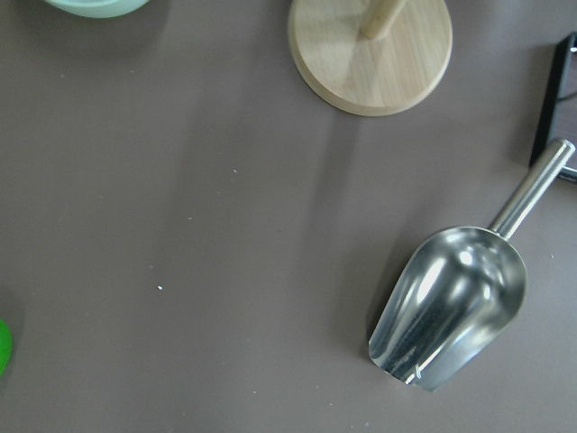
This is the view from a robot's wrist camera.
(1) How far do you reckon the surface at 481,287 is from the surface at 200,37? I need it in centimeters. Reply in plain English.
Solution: Roughly 32.5 cm.
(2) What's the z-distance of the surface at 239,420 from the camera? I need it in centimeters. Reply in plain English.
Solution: Maybe 35.3 cm.
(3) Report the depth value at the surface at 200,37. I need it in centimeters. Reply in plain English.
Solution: 37.2 cm from the camera.
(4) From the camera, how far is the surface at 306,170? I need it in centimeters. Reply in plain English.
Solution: Approximately 37.1 cm.
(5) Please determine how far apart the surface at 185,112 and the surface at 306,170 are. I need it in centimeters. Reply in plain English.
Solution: Estimated: 11.8 cm.
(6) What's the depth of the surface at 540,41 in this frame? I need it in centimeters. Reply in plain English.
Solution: The camera is 39.5 cm from the surface at 540,41.
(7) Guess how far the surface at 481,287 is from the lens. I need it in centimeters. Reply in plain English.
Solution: I'd say 34.6 cm.
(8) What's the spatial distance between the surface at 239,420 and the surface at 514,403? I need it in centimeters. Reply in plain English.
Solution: Straight line: 24.4 cm.
